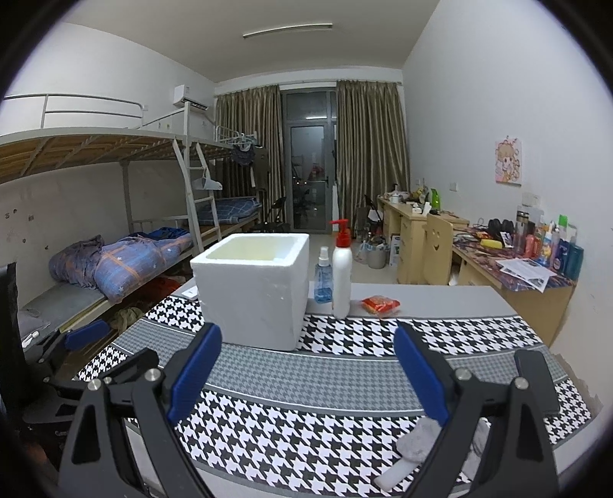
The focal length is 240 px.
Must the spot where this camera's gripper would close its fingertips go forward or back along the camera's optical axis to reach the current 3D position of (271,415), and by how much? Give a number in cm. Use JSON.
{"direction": "forward", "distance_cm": 12.9}

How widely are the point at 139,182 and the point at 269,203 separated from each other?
2.23 m

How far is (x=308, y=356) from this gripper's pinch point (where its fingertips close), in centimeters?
27.1

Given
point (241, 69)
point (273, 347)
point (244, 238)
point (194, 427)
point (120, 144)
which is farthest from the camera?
point (241, 69)

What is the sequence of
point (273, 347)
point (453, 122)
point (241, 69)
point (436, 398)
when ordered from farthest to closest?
1. point (241, 69)
2. point (453, 122)
3. point (273, 347)
4. point (436, 398)

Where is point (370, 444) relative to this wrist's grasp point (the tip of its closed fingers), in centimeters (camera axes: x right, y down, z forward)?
(7.4, 18.1, 8.0)

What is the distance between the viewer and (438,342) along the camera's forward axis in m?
0.37

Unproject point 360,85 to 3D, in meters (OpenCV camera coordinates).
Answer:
(0.892, -2.931, 3.043)

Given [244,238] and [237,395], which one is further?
[244,238]

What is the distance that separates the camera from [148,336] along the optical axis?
39.4 cm

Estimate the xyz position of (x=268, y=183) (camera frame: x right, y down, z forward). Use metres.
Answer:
(-0.646, -1.317, 3.812)

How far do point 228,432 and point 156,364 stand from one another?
6.80 inches

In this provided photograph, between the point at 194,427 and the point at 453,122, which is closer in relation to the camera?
the point at 194,427

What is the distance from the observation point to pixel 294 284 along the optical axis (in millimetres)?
350

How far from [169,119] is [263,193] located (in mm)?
2030

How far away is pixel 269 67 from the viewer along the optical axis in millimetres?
3004

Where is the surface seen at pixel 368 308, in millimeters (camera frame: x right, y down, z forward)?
(133, 101, 490)

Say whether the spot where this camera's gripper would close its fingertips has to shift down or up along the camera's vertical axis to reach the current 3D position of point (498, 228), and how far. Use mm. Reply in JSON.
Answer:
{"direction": "up", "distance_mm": 221}

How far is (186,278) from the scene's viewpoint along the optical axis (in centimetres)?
220.4

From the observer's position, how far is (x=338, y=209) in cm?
391.8

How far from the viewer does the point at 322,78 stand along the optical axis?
3.12 meters

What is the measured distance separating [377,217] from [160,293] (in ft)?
9.06

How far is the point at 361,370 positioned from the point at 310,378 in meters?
0.08

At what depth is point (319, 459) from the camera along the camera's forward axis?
0.20 meters

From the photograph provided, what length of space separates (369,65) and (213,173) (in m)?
3.40

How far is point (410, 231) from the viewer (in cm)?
179.5

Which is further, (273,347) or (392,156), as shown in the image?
(392,156)
